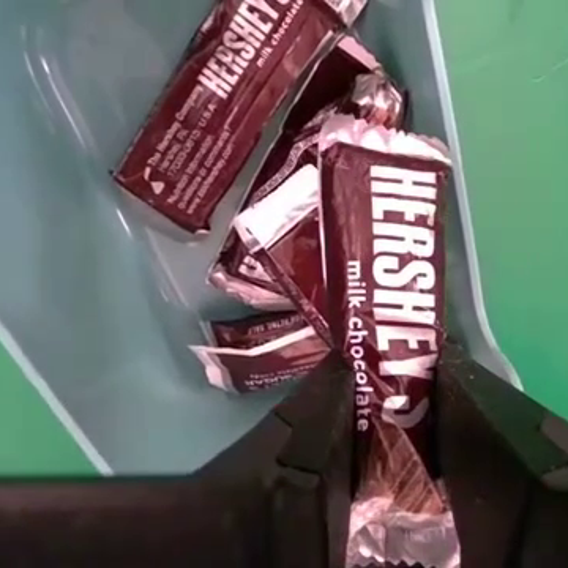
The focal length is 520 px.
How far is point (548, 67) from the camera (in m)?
0.15
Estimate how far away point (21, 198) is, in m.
0.15
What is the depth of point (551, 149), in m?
0.16
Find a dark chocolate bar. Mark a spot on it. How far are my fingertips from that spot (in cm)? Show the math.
Where the fingertips would meet: pixel (393, 372), depth ≈ 10.9 cm
Dark chocolate bar: pixel (261, 40), depth ≈ 12.9 cm
Ahead = object depth - fingertip depth = 12.9 - 10.9 = 2.0 cm
Right of the fingertips ≈ -3.1 cm
Down from the fingertips ≈ -8.0 cm
Total distance = √(ahead² + right² + down²) = √(2.0² + (-3.1)² + (-8.0)²) = 8.8 cm
